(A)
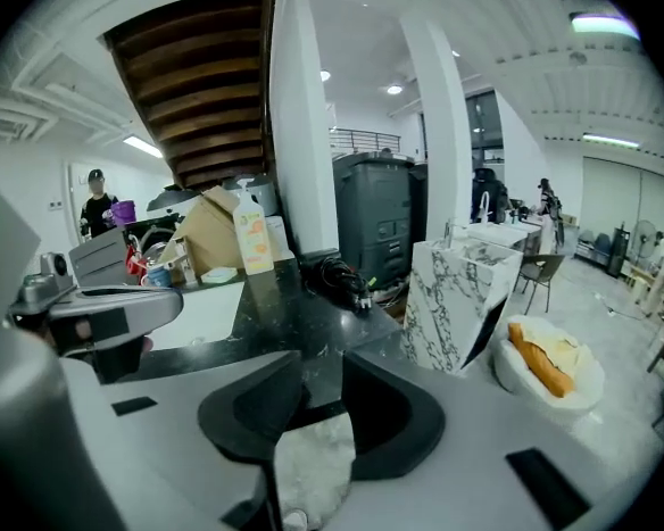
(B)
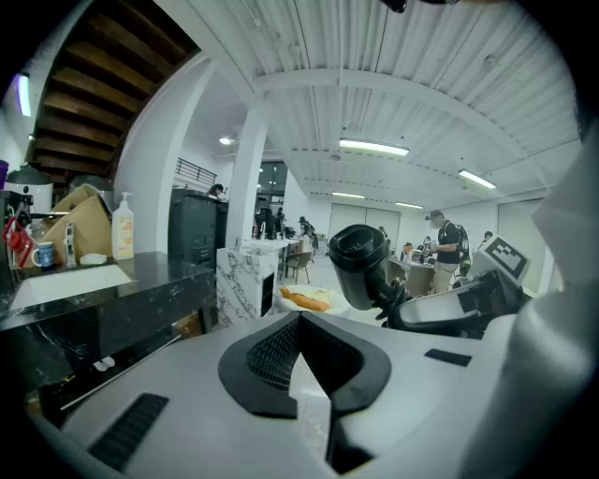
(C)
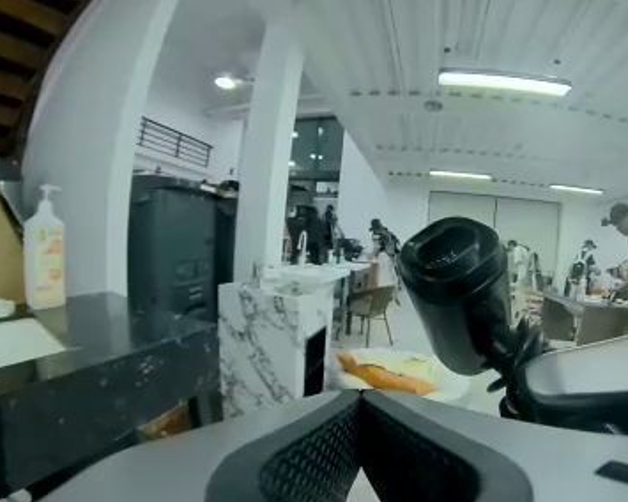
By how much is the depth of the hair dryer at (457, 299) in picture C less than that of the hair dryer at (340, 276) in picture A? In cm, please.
24.0 cm.
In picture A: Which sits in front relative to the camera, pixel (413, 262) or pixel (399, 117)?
Pixel (413, 262).
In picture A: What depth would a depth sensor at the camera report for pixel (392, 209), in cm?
109.4 cm.
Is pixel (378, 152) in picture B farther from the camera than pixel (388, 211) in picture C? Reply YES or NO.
NO.
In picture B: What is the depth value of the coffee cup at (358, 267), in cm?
14.8 cm.
